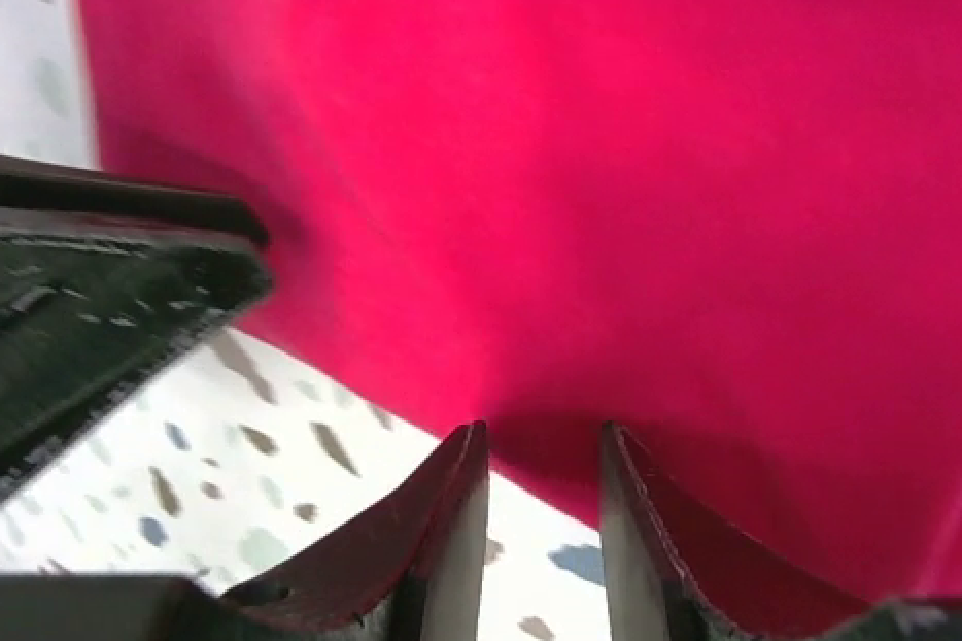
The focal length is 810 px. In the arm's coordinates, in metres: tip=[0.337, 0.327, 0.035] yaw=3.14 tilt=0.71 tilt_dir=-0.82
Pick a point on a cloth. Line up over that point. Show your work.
Cloth: at (767, 153)
Where the gripper would land: (566, 422)
Gap right in the image ≈ 0.035 m
Gap up in the image ≈ 0.054 m
Image right, in the arm's axes = (cos(yaw), sin(yaw)) = (cos(3.14), sin(3.14)) = (-1.000, 0.002)
Image up, in the arm's axes = (-sin(yaw), cos(yaw)) = (-0.002, -1.000)
Move = gap right · image right + gap up · image up = 0.035 · (-1.000, 0.002) + 0.054 · (-0.002, -1.000) = (-0.035, -0.054) m
Target = tip + move = (0.337, 0.327) + (-0.035, -0.054) = (0.302, 0.273) m
Distance to move = √((-0.035)² + (-0.054)²) = 0.064 m
Lined up before moving (within 0.02 m)? 0.064 ≥ 0.02, so no
